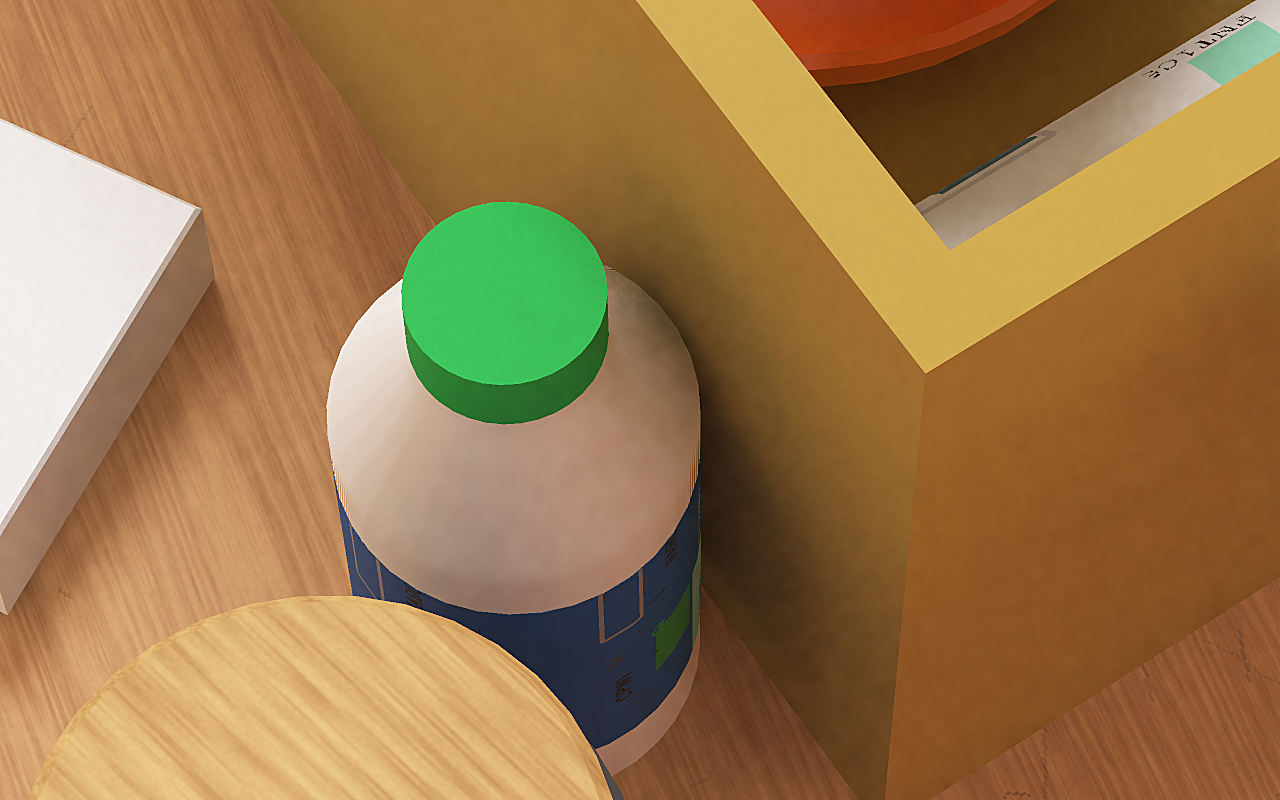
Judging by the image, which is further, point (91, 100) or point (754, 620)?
point (91, 100)

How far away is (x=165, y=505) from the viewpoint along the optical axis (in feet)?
2.700

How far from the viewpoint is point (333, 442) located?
72.9cm

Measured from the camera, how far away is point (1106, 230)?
2.140 feet

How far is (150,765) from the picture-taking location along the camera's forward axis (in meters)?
0.653

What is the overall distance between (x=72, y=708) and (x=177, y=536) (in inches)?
1.40

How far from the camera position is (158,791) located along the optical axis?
0.652 m

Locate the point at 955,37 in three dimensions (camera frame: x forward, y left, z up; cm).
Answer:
(81.4, -5.4, 6.1)

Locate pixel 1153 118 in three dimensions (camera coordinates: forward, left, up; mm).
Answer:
(792, -85, 46)

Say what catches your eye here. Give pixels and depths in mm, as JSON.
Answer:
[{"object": "bottle", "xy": [530, 465], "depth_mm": 709}]

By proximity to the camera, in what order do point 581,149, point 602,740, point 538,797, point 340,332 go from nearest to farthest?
1. point 538,797
2. point 581,149
3. point 602,740
4. point 340,332

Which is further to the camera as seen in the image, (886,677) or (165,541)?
(165,541)

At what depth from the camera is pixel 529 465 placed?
709mm

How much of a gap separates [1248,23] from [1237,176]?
15.5 cm

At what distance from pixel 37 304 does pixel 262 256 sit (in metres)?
0.049

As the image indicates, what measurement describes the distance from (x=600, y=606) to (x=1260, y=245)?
4.79 inches

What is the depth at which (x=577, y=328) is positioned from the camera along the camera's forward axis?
69.5cm

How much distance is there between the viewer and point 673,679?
0.788 m
